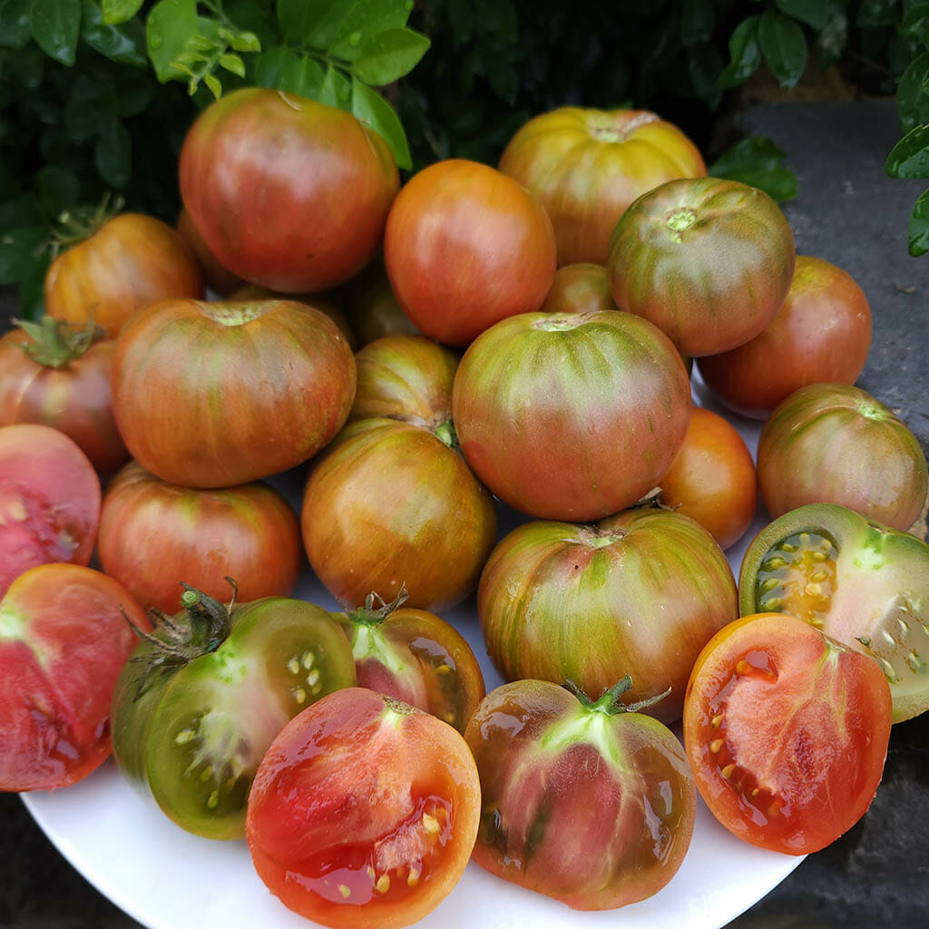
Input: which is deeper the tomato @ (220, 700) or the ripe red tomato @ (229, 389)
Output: the ripe red tomato
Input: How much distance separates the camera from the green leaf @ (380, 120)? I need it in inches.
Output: 21.2 inches
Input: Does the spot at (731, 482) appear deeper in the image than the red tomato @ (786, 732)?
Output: yes
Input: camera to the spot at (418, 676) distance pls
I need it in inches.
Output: 17.2 inches
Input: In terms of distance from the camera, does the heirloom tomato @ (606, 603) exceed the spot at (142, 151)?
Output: no
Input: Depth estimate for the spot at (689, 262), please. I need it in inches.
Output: 19.2 inches
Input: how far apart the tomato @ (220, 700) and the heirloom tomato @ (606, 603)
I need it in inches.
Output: 4.9 inches
